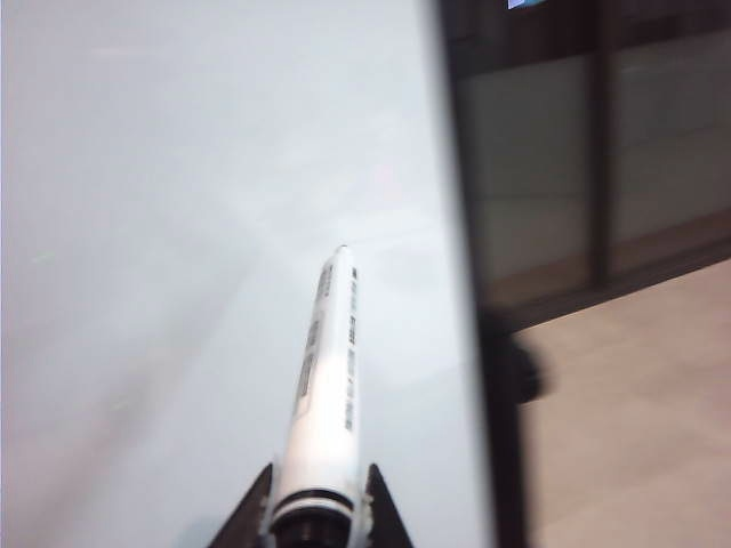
<question>Any idea how far the marker pen at (326,389) is from point (691,17)?</question>
<answer>Approx. 9.0 ft.</answer>
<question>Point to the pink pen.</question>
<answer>I don't see any pink pen in this image.</answer>
